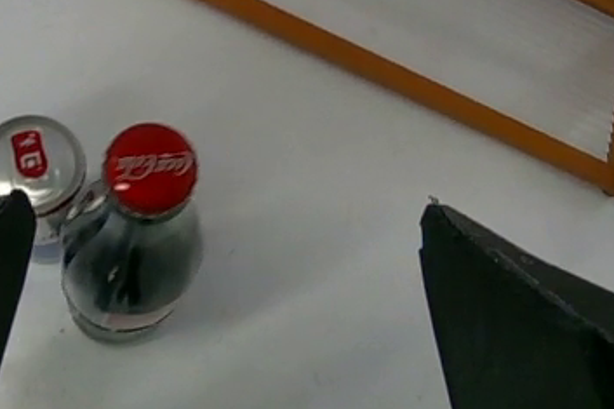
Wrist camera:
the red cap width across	0.026 metres
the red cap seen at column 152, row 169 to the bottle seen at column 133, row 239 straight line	0.048 metres
